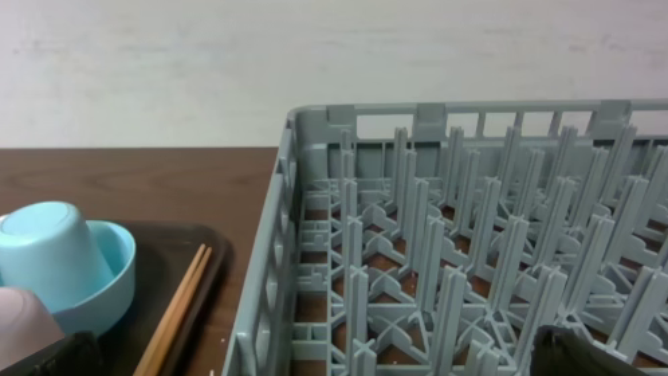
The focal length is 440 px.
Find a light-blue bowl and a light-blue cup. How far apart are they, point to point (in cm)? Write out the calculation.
Light-blue bowl: at (94, 314), depth ≈ 30.7 cm
Light-blue cup: at (50, 258), depth ≈ 29.1 cm
Offset across the image ≈ 4.7 cm
Depth offset = 30.7 - 29.1 = 1.6 cm
Total distance = √(offset across the image² + depth offset²) = √(4.7² + 1.6²) = 5.0 cm
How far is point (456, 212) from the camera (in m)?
0.421
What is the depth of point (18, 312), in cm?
23.0
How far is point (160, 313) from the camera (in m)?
0.340
